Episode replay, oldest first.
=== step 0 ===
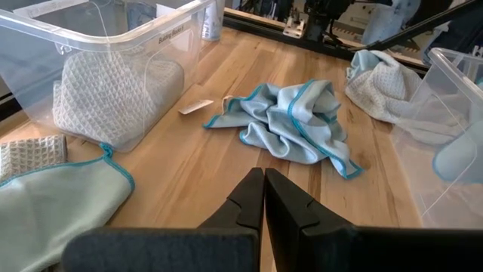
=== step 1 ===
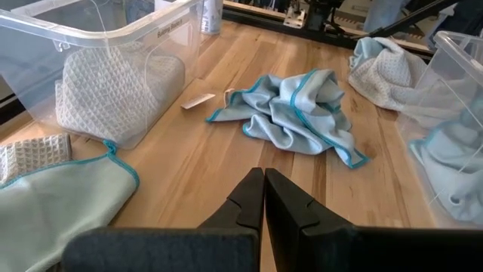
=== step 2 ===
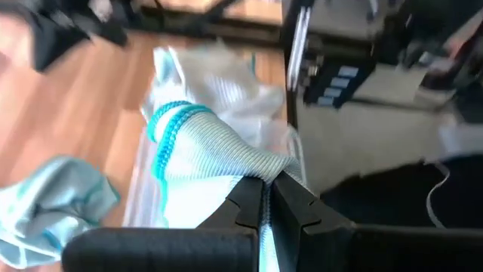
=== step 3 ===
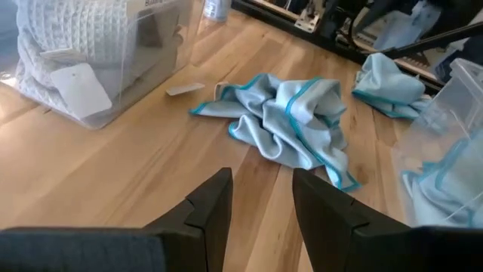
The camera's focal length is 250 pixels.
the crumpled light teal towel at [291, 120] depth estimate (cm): 30.2
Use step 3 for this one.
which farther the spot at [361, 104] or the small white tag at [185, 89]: spot at [361, 104]
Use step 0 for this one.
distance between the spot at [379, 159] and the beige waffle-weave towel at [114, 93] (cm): 37.5
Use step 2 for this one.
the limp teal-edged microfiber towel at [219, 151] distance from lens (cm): 10.0
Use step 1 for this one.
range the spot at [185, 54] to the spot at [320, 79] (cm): 20.2
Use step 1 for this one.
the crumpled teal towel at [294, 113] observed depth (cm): 34.2
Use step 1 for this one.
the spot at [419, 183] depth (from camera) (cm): 32.6
